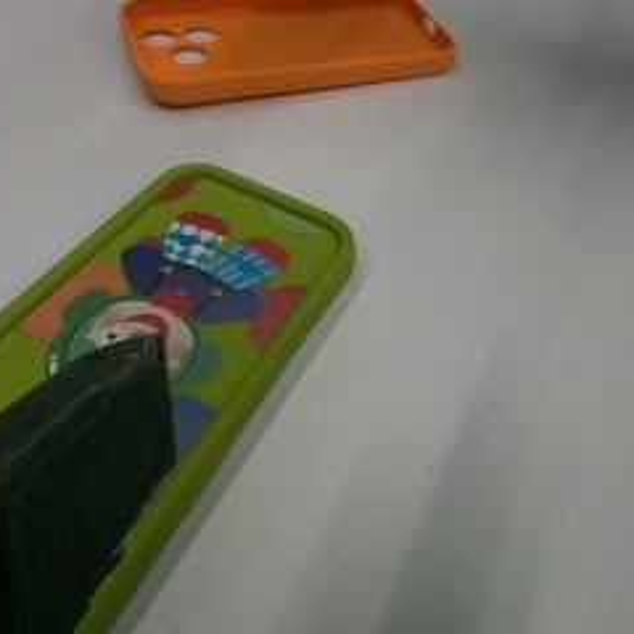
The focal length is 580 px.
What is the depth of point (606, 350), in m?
0.198
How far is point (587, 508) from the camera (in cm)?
16.2
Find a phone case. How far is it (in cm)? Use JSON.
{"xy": [217, 265], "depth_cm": 18.2}
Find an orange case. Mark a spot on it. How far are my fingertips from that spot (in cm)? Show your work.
Where the fingertips would meet: at (450, 355), depth ~ 11.4 cm
Orange case: at (220, 48), depth ~ 27.5 cm
Ahead = object depth - fingertip depth = 27.5 - 11.4 = 16.1 cm
Right of the fingertips ~ -9.7 cm
Down from the fingertips ~ -13.7 cm
Straight-line distance = sqrt(ahead**2 + right**2 + down**2) = sqrt(16.1**2 + (-9.7)**2 + (-13.7)**2) = 23.3 cm
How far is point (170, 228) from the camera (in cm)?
18.8
